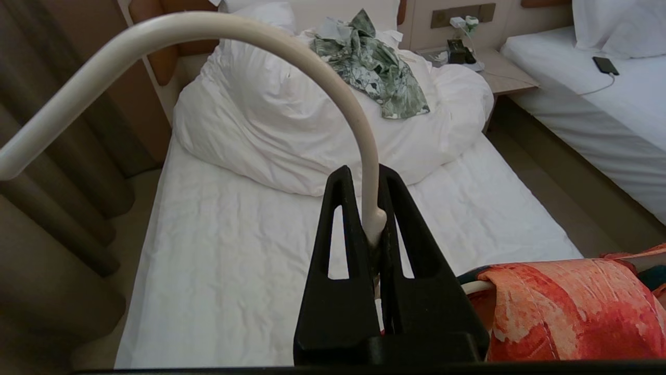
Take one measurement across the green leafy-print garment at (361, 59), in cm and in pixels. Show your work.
Real size ≈ 36.4 cm
Opposite edges: (332, 22), (408, 118)
Size in the image = √((408 − 332)² + (118 − 22)²) = 122 px
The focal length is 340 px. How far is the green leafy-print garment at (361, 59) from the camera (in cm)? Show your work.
Distance = focal length × real size / size in the image = 340 × 36.4 / 122 = 101.4 cm
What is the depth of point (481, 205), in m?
1.008
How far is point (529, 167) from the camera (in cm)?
197.8
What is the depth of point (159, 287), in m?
0.873
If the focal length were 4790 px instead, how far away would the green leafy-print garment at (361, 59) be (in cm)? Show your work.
Distance = focal length × real size / size in the image = 4790 × 36.4 / 122 = 1429.1 cm
